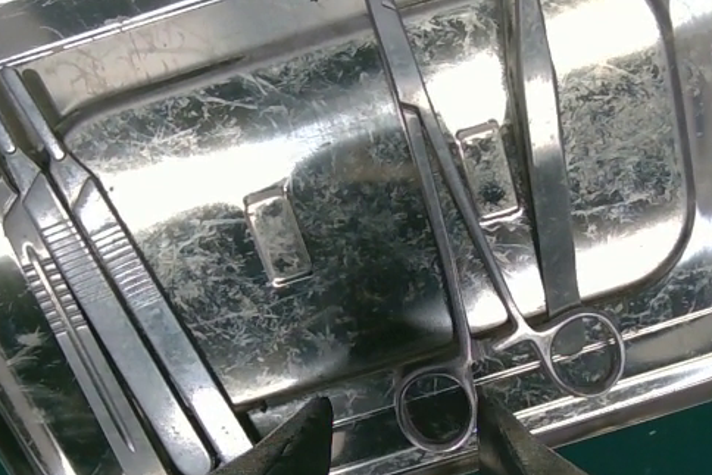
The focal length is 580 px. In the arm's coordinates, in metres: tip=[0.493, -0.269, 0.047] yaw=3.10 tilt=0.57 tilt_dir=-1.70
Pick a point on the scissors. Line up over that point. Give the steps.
Scissors: at (406, 83)
Where the gripper would land: (404, 367)
Offset right in the picture ≈ 0.001 m
Offset up in the picture ≈ 0.079 m
Picture right, in the arm's axes = (cos(yaw), sin(yaw)) = (cos(3.10), sin(3.10)) = (-0.999, 0.042)
Picture up, in the arm's axes = (-sin(yaw), cos(yaw)) = (-0.042, -0.999)
Move = offset right * picture right + offset up * picture up = 0.001 * (-0.999, 0.042) + 0.079 * (-0.042, -0.999) = (-0.004, -0.079) m
Goal = tip + move = (0.493, -0.269) + (-0.004, -0.079) = (0.489, -0.348) m
Distance to move = sqrt((-0.004)^2 + (-0.079)^2) = 0.079 m
Lined up already (within 0.02 m)? 0.079 >= 0.02, so no
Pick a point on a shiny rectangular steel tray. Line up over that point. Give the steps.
Shiny rectangular steel tray: at (214, 78)
Where the gripper would land: (404, 367)
Offset right in the picture ≈ -0.048 m
Offset up in the picture ≈ 0.080 m
Picture right, in the arm's axes = (cos(yaw), sin(yaw)) = (cos(3.10), sin(3.10)) = (-0.999, 0.042)
Picture up, in the arm's axes = (-sin(yaw), cos(yaw)) = (-0.042, -0.999)
Move = offset right * picture right + offset up * picture up = -0.048 * (-0.999, 0.042) + 0.080 * (-0.042, -0.999) = (0.045, -0.082) m
Goal = tip + move = (0.493, -0.269) + (0.045, -0.082) = (0.538, -0.351) m
Distance to move = sqrt(0.045^2 + (-0.082)^2) = 0.094 m
Lined up already (within 0.02 m)? 0.094 >= 0.02, so no
